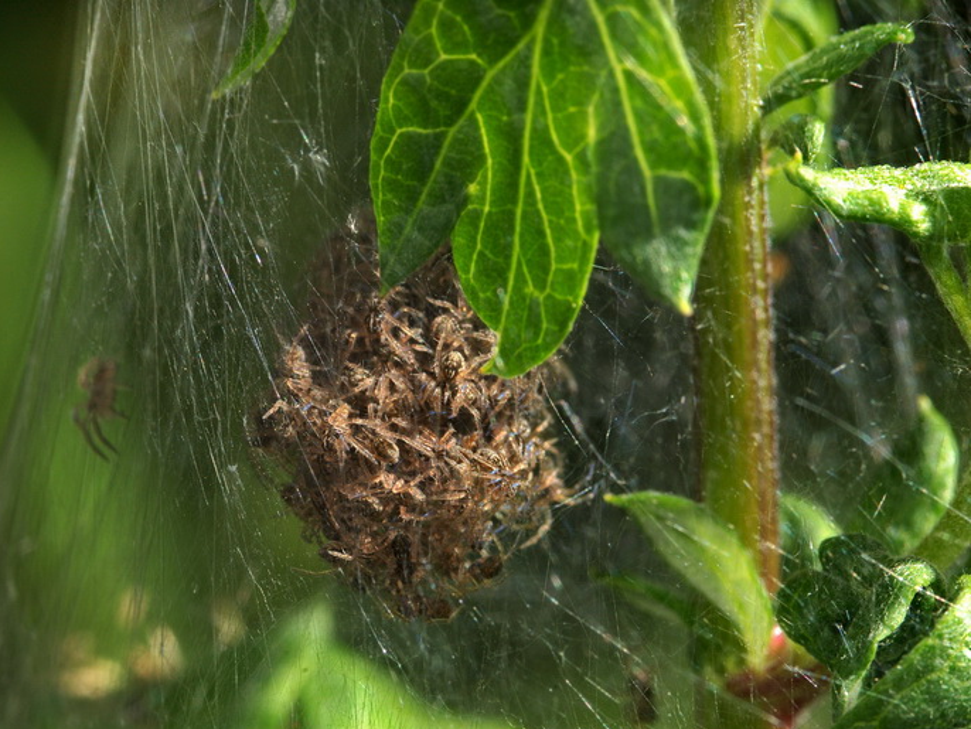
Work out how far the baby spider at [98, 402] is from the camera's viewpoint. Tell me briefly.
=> The baby spider at [98, 402] appears at a camera distance of 96 millimetres.
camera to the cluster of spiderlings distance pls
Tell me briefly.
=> The depth of the cluster of spiderlings is 77 millimetres.
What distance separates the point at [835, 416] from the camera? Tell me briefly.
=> From where the picture was taken, the point at [835, 416] is about 83 millimetres away.
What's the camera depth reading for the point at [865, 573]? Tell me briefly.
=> In camera coordinates, the point at [865, 573] has a depth of 74 millimetres.
